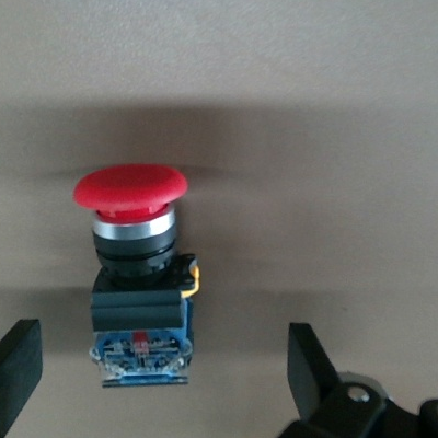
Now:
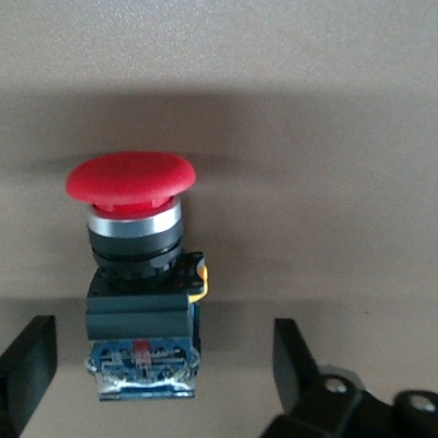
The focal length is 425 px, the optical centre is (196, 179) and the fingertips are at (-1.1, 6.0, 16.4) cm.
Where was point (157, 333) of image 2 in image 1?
[154, 326]
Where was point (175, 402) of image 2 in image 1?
[171, 388]
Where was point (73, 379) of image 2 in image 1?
[79, 367]
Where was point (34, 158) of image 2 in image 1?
[44, 170]
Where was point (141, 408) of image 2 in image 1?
[141, 394]
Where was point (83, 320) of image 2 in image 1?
[88, 313]
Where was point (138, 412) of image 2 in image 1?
[138, 397]
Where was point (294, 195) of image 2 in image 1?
[277, 202]
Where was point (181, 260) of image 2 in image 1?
[175, 260]
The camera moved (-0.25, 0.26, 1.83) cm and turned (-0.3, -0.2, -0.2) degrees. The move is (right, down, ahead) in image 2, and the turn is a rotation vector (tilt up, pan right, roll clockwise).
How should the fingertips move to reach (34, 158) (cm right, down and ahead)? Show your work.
Same point in image 1: (44, 170)
Lens distortion: small
Without the rotation = (44, 170) rotated by (0.3, 0.2, 0.2) degrees = (46, 167)
Shift in x = 46 - 34 = 12 px
Pixels from centre = 46 - 196 = -150 px
Depth = (focal length * move right - pixels from centre * move ahead) / shift = (425 * (-0.25) - (-150) * 1.83) / 12 = (-106.25 - (-274.5)) / 12 = 168.25 / 12 = 14.0 cm
Right of the camera = (x - centre x) * depth / focal length = (34 - 196) * 14.0 / 425 = -5.3 cm
Down from the camera = (y - centre y) * depth / focal length = (158 - 179) * 14.0 / 425 = -0.7 cm
Offset = (right, down, depth) - fingertips = (-5.3, -0.7, 14.0) - (-1.1, 6.0, 16.4) = (-4.2, -6.7, -2.4) cm
Would the fingertips close on that exact spot? no
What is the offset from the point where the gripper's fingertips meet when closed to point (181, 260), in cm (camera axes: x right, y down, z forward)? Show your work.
Same point in image 1: (175, 260)
Lens distortion: small
Without the rotation = (175, 260) rotated by (0.3, 0.2, 0.2) degrees = (176, 258)
Shift in x = 176 - 181 = -5 px, too small to triangulate
Estimated depth ≈ 14.8 cm
Right of the camera = (x - centre x) * depth / focal length = (181 - 196) * 14.8 / 425 = -0.5 cm
Down from the camera = (y - centre y) * depth / focal length = (260 - 179) * 14.8 / 425 = 2.8 cm
Offset = (right, down, depth) - fingertips = (-0.5, 2.8, 14.8) - (-1.1, 6.0, 16.4) = (0.6, -3.2, -1.6) cm
Would the fingertips close on that exact spot? no
